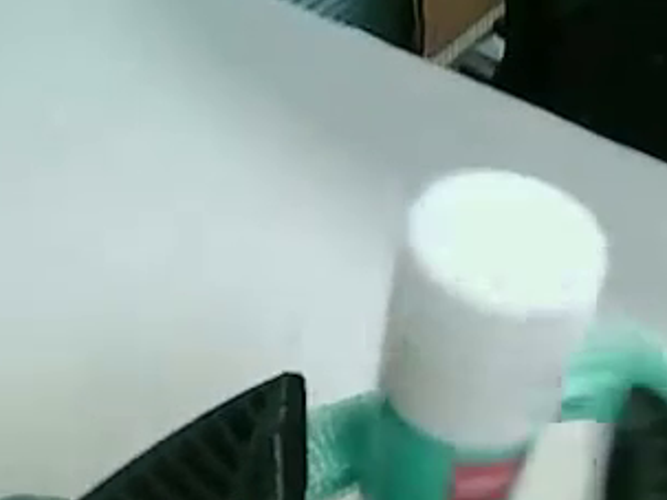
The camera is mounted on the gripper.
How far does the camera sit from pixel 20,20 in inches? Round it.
22 in

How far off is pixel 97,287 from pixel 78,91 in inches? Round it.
5 in

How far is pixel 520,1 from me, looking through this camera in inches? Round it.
24 in

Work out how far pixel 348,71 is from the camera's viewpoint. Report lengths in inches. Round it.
21 in

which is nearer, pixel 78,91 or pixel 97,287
pixel 97,287

